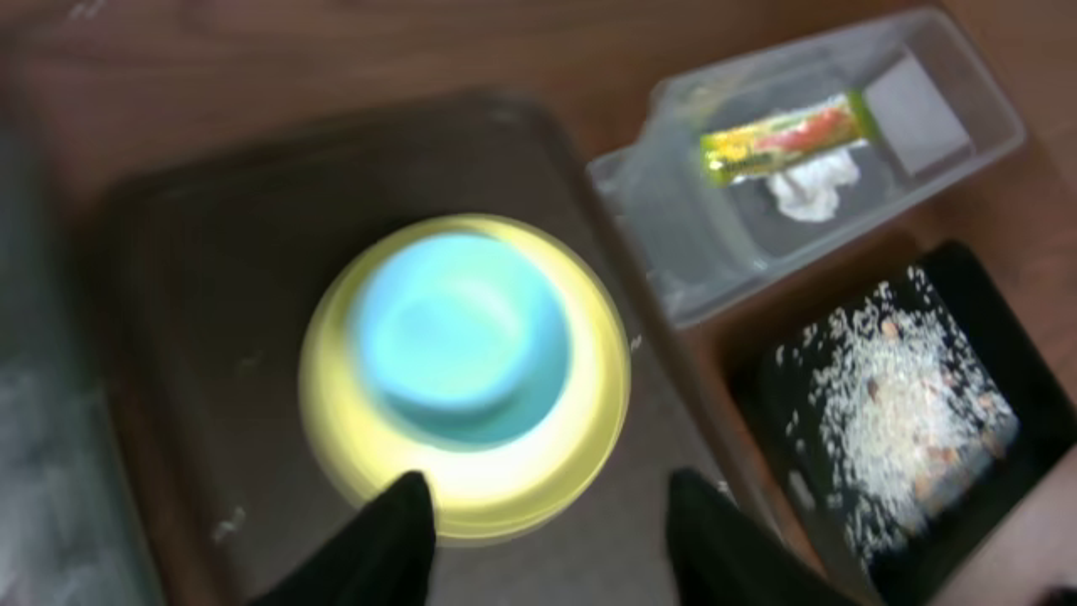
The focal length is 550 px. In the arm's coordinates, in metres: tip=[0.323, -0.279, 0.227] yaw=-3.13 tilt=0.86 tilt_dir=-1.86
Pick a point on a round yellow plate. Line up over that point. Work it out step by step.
Round yellow plate: at (502, 487)
Going straight down, the gripper lands at: (402, 501)
Offset right in the picture ≈ 0.055 m
Offset up in the picture ≈ 0.008 m
Picture right, in the arm's axes = (cos(yaw), sin(yaw)) = (cos(-3.13), sin(-3.13)) = (-1.000, -0.012)
Picture up, in the arm's axes = (-sin(yaw), cos(yaw)) = (0.012, -1.000)
Move = offset right × picture right + offset up × picture up = 0.055 × (-1.000, -0.012) + 0.008 × (0.012, -1.000) = (-0.055, -0.009) m
Goal = tip + move = (0.323, -0.279) + (-0.055, -0.009) = (0.268, -0.288) m
Distance to move = √((-0.055)² + (-0.009)²) = 0.056 m
Lined up before moving (within 0.02 m)? 0.056 ≥ 0.02, so no
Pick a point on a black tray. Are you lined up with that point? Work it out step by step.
Black tray: at (906, 573)
Going straight down, the gripper lands at: (402, 501)
Offset right in the picture ≈ 0.346 m
Offset up in the picture ≈ -0.045 m
Picture right, in the arm's axes = (cos(yaw), sin(yaw)) = (cos(-3.13), sin(-3.13)) = (-1.000, -0.012)
Picture up, in the arm's axes = (-sin(yaw), cos(yaw)) = (0.012, -1.000)
Move = offset right × picture right + offset up × picture up = 0.346 × (-1.000, -0.012) + (-0.045) × (0.012, -1.000) = (-0.347, 0.041) m
Goal = tip + move = (0.323, -0.279) + (-0.347, 0.041) = (-0.024, -0.238) m
Distance to move = √((-0.347)² + 0.041²) = 0.349 m
Lined up (within 0.02 m)? 0.349 ≥ 0.02, so no
